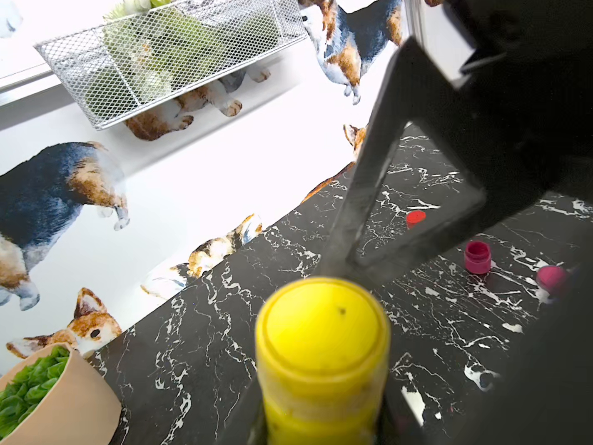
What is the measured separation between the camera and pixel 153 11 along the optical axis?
408 mm

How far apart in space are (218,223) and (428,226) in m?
0.639

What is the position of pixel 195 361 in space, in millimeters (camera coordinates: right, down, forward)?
(-155, 204, 468)

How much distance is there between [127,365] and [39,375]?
0.160 m

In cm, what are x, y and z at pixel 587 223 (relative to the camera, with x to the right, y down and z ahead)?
(41.7, 0.1, 35.8)

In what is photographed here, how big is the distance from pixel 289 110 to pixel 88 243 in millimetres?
494

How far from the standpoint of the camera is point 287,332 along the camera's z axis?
0.062 meters

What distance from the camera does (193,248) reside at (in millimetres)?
677

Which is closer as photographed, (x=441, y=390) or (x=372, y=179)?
(x=372, y=179)

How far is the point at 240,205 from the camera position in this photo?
0.700 metres

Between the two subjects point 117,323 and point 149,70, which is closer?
point 149,70

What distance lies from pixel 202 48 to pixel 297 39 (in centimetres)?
18.3

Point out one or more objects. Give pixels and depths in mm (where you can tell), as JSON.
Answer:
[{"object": "yellow paint jar", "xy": [323, 405]}, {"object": "magenta jar", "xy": [478, 256], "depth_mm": 359}]

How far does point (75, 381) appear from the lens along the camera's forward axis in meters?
0.385

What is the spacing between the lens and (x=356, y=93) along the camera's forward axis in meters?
0.762

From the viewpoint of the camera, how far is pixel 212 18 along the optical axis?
466 millimetres

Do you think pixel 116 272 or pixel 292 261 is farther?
pixel 116 272

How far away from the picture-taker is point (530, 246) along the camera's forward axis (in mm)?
369
